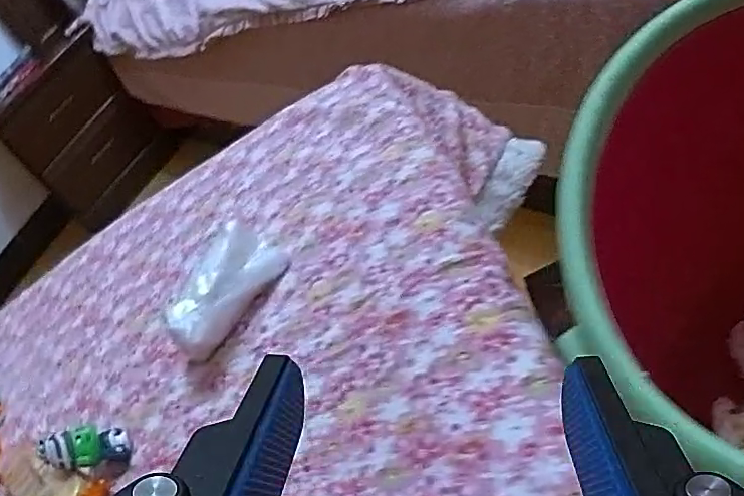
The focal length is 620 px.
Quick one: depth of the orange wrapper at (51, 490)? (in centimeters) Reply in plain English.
Relative to the camera, the orange wrapper at (51, 490) sits at a depth of 24cm.
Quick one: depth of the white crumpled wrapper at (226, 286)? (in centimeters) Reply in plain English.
Relative to the camera, the white crumpled wrapper at (226, 286) sits at a depth of 28cm.
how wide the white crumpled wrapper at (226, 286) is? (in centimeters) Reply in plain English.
In reality, the white crumpled wrapper at (226, 286) is 3cm wide.
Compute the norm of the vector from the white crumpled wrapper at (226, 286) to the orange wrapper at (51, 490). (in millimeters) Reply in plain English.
The estimated distance from the orange wrapper at (51, 490) to the white crumpled wrapper at (226, 286) is 141mm.
